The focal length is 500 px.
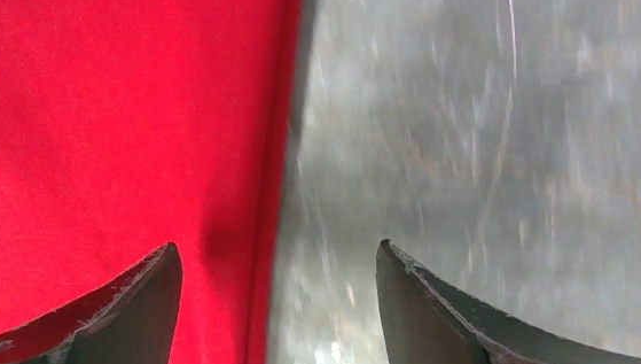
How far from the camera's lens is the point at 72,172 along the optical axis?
0.583ft

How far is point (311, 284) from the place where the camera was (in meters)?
0.171

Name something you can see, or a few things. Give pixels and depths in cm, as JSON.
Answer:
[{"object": "napkin", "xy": [29, 94], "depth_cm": 17.2}]

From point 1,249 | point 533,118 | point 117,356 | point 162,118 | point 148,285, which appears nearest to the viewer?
point 117,356

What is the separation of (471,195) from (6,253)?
18.5cm

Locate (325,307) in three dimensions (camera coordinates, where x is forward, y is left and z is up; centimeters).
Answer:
(17.2, -0.1, -4.4)

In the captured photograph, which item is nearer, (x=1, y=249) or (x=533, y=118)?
(x=533, y=118)

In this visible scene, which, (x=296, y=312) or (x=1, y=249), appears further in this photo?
(x=1, y=249)

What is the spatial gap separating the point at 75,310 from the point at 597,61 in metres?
0.137

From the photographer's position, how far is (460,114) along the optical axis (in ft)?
0.474

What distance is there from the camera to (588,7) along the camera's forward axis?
5.15 inches

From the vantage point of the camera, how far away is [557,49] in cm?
13.5

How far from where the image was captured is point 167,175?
169 millimetres

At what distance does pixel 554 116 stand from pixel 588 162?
0.016 meters

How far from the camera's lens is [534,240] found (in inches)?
5.90

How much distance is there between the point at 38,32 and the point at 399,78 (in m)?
0.122

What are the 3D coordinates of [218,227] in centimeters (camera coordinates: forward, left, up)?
(17.1, 3.6, -1.6)

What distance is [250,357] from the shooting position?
0.601ft
